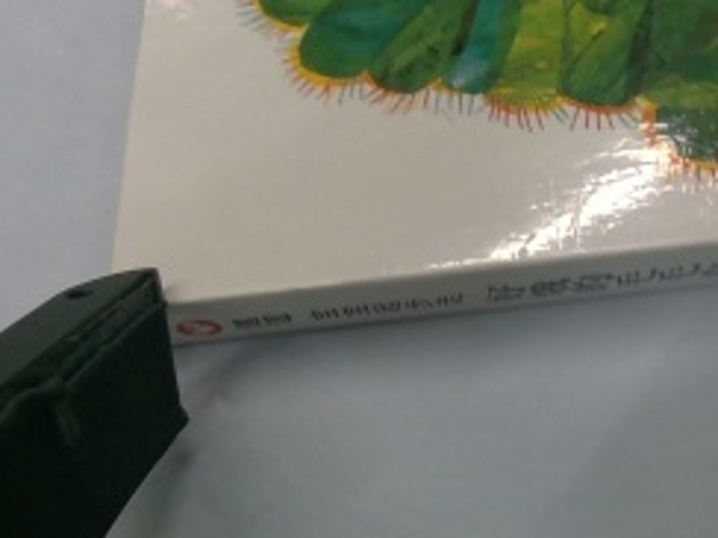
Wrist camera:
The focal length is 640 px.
1. For this image, determine the depth of pixel [178, 445]. (Unit: m)
0.101m.
2. Say the depth of pixel [578, 160]. (Unit: m)
0.083m.
3. Estimate the distance between the camera and pixel [319, 510]. (Unit: m)
0.093m.
